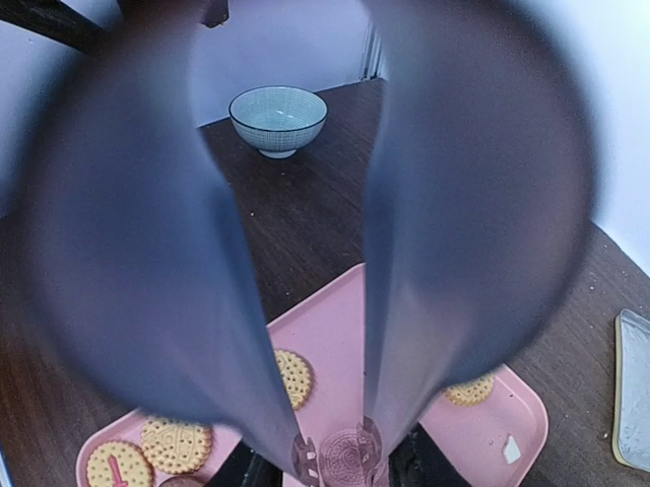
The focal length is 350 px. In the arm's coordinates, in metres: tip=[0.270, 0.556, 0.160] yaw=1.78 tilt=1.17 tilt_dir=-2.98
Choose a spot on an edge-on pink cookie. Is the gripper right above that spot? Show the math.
Edge-on pink cookie: at (339, 459)
Where the gripper would land: (311, 466)
Gap right in the image ≈ 0.019 m
Gap up in the image ≈ 0.006 m
Image right, in the arm's axes = (cos(yaw), sin(yaw)) = (cos(1.78), sin(1.78)) = (-0.208, 0.978)
Image up, in the arm's axes = (-sin(yaw), cos(yaw)) = (-0.978, -0.208)
Move = gap right × image right + gap up × image up = 0.019 × (-0.208, 0.978) + 0.006 × (-0.978, -0.208) = (-0.010, 0.017) m
Goal = tip + move = (0.270, 0.556) + (-0.010, 0.017) = (0.260, 0.573) m
Length of the move = √((-0.010)² + 0.017²) = 0.01972 m
Lined up (within 0.02 m)? 0.01972 < 0.02, so yes
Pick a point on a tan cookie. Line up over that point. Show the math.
Tan cookie: at (177, 446)
Where the gripper would land: (311, 466)
Gap right in the image ≈ -0.087 m
Gap up in the image ≈ 0.003 m
Image right, in the arm's axes = (cos(yaw), sin(yaw)) = (cos(1.78), sin(1.78)) = (-0.208, 0.978)
Image up, in the arm's axes = (-sin(yaw), cos(yaw)) = (-0.978, -0.208)
Move = gap right × image right + gap up × image up = -0.087 × (-0.208, 0.978) + 0.003 × (-0.978, -0.208) = (0.015, -0.086) m
Goal = tip + move = (0.270, 0.556) + (0.015, -0.086) = (0.285, 0.470) m
Length of the move = √(0.015² + (-0.086)²) = 0.087 m
Already lined up (within 0.02 m)? 0.087 ≥ 0.02, so no
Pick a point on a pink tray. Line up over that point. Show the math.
Pink tray: at (321, 329)
Where the gripper would land: (311, 466)
Gap right in the image ≈ 0.006 m
Gap up in the image ≈ 0.105 m
Image right, in the arm's axes = (cos(yaw), sin(yaw)) = (cos(1.78), sin(1.78)) = (-0.208, 0.978)
Image up, in the arm's axes = (-sin(yaw), cos(yaw)) = (-0.978, -0.208)
Move = gap right × image right + gap up × image up = 0.006 × (-0.208, 0.978) + 0.105 × (-0.978, -0.208) = (-0.104, -0.016) m
Goal = tip + move = (0.270, 0.556) + (-0.104, -0.016) = (0.166, 0.540) m
Length of the move = √((-0.104)² + (-0.016)²) = 0.105 m
Already lined up (within 0.02 m)? 0.105 ≥ 0.02, so no
